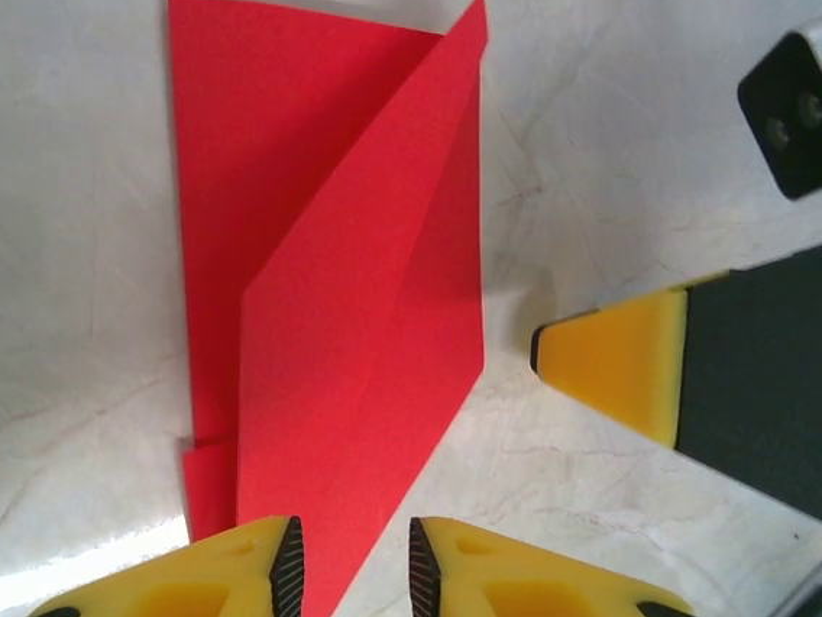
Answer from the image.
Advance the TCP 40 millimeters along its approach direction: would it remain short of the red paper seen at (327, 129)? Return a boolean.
True
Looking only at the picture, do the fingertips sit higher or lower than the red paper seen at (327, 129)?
Lower
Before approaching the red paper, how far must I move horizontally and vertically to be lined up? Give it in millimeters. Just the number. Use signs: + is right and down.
(-6, -55)
